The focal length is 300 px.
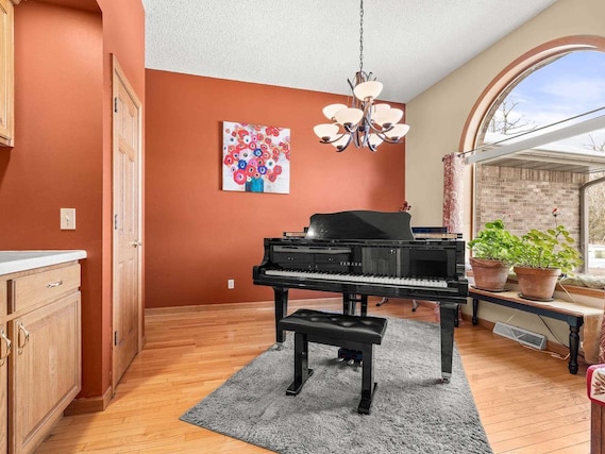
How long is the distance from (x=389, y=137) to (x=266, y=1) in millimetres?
1570

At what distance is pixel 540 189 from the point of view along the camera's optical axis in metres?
3.17

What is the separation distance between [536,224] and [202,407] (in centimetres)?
357

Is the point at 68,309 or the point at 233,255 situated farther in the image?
the point at 233,255

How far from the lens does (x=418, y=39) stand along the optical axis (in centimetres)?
307

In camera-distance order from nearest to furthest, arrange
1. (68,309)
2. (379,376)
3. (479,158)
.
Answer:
1. (68,309)
2. (379,376)
3. (479,158)

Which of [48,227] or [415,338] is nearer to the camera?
[48,227]

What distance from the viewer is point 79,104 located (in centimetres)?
169

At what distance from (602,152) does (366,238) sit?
219 cm

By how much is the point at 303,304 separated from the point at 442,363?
2.25 metres

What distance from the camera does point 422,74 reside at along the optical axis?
379cm

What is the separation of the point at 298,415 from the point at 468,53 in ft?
12.7

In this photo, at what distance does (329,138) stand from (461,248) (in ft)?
4.59

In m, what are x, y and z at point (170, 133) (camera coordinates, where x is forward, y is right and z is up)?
(3.67, -1.63, 1.15)

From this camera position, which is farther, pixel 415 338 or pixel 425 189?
pixel 425 189

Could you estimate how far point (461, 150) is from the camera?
11.8 ft

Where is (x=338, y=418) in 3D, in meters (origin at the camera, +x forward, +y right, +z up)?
(1.66, 0.20, -1.06)

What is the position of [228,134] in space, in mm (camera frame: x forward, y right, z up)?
(3828, -957, 1184)

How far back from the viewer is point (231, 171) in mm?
3852

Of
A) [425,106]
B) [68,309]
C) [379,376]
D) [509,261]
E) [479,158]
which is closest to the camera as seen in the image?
[68,309]

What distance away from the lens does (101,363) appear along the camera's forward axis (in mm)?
1723

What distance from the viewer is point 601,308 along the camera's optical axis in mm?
2360

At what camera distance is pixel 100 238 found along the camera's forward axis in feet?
5.63
